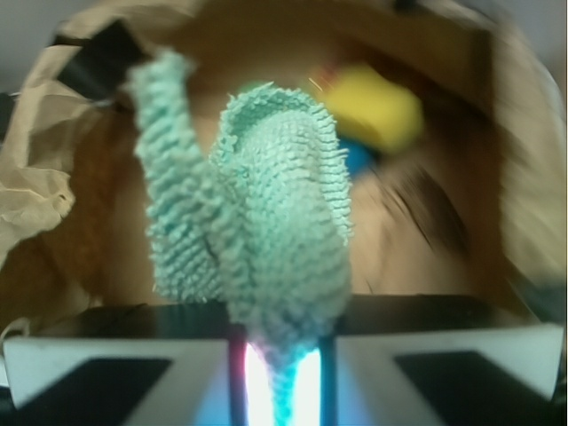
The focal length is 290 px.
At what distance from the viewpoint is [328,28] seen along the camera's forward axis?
0.543ft

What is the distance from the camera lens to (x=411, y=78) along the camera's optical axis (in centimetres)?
16.7

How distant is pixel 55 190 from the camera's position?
10.7cm

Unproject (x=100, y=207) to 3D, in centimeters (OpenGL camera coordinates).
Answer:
(-11.7, 0.7, -19.8)

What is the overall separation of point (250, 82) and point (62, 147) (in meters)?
0.130

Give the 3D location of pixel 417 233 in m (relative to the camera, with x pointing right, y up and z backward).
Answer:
(0.098, -0.011, -0.192)

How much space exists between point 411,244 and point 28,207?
20.6 centimetres

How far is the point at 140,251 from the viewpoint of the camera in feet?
0.661

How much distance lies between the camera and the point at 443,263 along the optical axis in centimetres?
18.8

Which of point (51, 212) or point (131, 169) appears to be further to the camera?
point (131, 169)

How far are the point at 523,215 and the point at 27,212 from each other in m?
0.186

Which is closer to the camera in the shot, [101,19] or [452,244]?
[101,19]

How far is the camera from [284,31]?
0.171 m

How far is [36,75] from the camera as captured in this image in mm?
104

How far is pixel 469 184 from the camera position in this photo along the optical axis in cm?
17.9

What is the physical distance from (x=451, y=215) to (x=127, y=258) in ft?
0.728

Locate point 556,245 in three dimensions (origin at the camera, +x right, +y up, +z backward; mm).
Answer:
(100, -10, -92)

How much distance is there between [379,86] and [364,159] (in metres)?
0.044

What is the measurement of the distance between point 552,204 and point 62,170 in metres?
0.183

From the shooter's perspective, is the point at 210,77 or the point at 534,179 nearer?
the point at 534,179

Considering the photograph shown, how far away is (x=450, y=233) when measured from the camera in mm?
188
